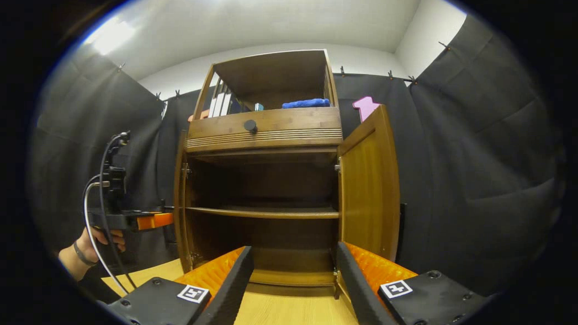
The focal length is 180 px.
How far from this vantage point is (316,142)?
54.4 centimetres

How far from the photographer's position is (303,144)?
0.548m

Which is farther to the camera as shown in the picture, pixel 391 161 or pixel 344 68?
pixel 344 68

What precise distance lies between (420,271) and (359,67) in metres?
2.552

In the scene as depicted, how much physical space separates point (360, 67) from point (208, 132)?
2.246 metres

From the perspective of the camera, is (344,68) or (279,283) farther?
(344,68)

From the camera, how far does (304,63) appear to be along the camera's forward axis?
824 millimetres

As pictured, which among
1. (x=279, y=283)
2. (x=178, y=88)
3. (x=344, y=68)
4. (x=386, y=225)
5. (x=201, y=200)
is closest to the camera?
(x=386, y=225)

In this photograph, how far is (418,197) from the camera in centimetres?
85.1

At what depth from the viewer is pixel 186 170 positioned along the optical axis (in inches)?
22.90

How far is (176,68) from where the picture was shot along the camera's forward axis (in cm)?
216.5

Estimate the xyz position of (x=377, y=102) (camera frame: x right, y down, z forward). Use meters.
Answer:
(0.606, -0.477, 1.042)

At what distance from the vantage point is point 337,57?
6.555ft

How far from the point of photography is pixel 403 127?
0.974 metres

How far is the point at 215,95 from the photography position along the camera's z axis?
833 millimetres

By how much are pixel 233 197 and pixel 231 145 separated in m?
0.467

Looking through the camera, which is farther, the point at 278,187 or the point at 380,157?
the point at 278,187

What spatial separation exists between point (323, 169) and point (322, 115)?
41.5 cm

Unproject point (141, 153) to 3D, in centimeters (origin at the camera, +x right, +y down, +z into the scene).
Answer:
(-108.2, -9.3, 95.7)

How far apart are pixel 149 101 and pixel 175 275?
4.764 ft

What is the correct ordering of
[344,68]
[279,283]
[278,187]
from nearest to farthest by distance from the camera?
[279,283], [278,187], [344,68]

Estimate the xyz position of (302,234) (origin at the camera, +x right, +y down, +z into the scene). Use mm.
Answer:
(68, 419, 842)

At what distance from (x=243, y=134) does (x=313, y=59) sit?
0.626 meters
